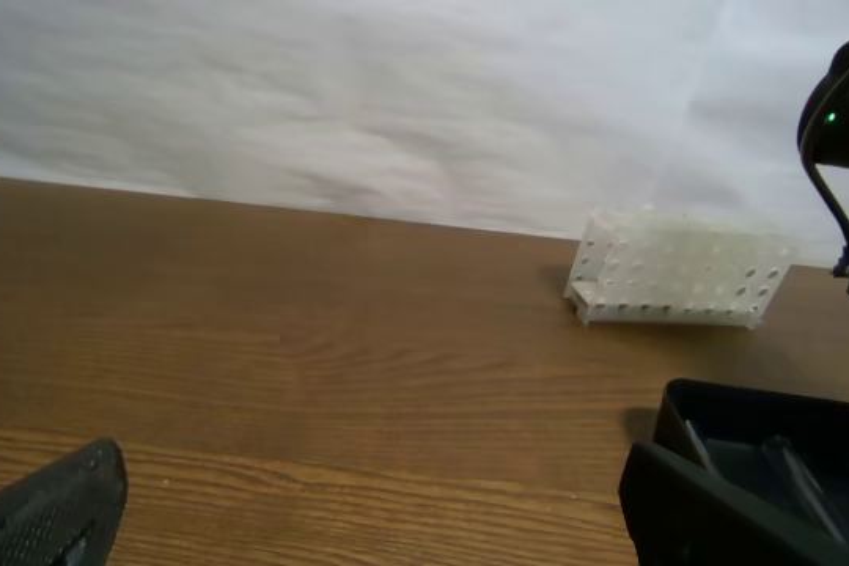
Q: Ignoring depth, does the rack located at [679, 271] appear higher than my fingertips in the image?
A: yes
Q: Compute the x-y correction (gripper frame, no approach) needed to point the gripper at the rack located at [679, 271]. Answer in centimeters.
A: right 26.1 cm, down 11.2 cm
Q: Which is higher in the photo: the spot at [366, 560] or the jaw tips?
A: the jaw tips
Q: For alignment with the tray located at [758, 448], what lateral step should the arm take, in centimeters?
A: right 25.9 cm
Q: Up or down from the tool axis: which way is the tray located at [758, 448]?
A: down
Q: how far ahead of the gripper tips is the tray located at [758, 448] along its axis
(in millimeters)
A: 194 mm
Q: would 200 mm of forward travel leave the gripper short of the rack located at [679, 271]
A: yes
